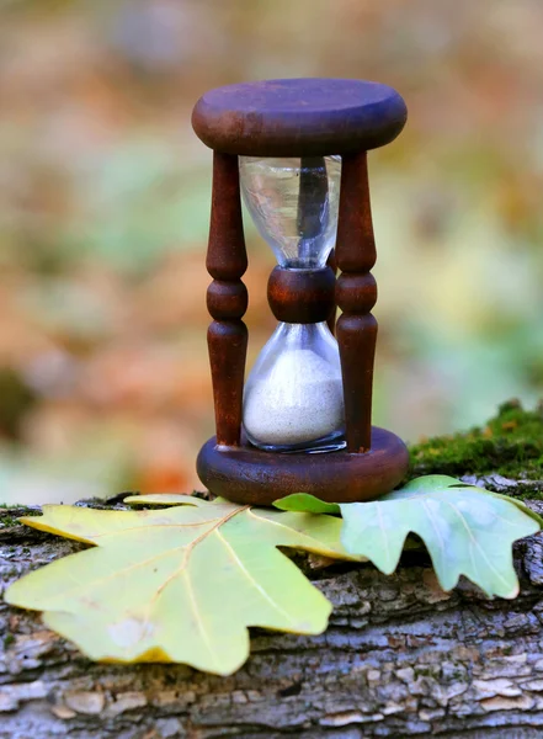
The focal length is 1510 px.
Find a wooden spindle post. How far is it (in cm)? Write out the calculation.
Location: (356, 299)
Endpoints: (356, 154), (358, 450)
Size in the image = sqrt((358 - 356)^2 + (450 - 154)^2) = 296 px
Actual size: about 6.2 cm
Distance from the camera = focal length * actual size / size in the image = 1510 * 6.2 / 296 = 31.6 cm
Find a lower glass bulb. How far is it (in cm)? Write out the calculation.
Location: (296, 392)
Endpoints: (288, 451), (304, 324)
Size in the image = sqrt((304 - 288)^2 + (451 - 324)^2) = 128 px
Actual size: about 2.8 cm
Distance from the camera = focal length * actual size / size in the image = 1510 * 2.8 / 128 = 33.0 cm
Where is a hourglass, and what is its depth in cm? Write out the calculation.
Location: (303, 290)
Endpoints: (296, 79), (299, 489)
Size in the image = sqrt((299 - 296)^2 + (489 - 79)^2) = 410 px
Actual size: about 8.9 cm
Distance from the camera = focal length * actual size / size in the image = 1510 * 8.9 / 410 = 32.8 cm
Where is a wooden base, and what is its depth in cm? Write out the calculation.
Location: (303, 471)
Endpoints: (200, 476), (406, 468)
Size in the image = sqrt((406 - 200)^2 + (476 - 468)^2) = 206 px
Actual size: about 4.5 cm
Distance from the camera = focal length * actual size / size in the image = 1510 * 4.5 / 206 = 33.0 cm
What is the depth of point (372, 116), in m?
0.307
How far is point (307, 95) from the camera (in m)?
0.315
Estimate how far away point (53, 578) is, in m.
0.300
